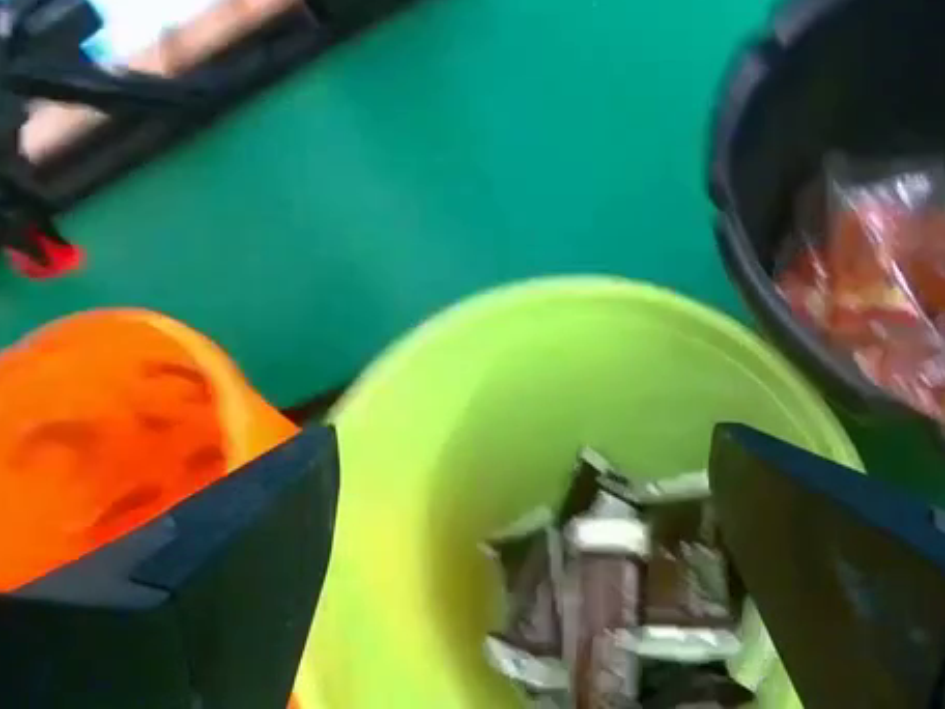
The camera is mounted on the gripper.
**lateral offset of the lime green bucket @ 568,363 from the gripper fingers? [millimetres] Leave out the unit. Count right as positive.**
21

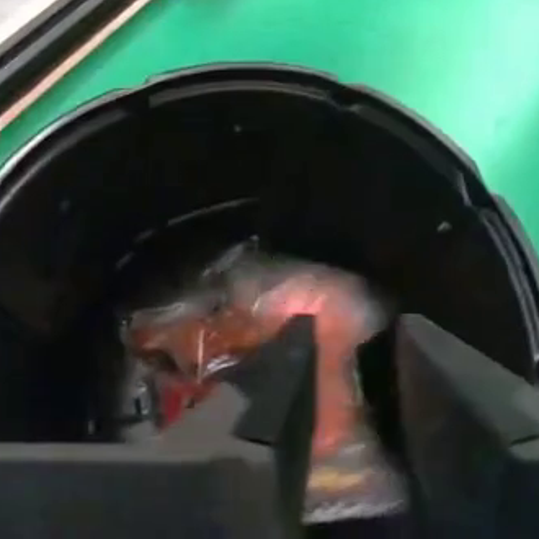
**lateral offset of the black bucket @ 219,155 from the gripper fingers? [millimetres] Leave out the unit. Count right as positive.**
-48

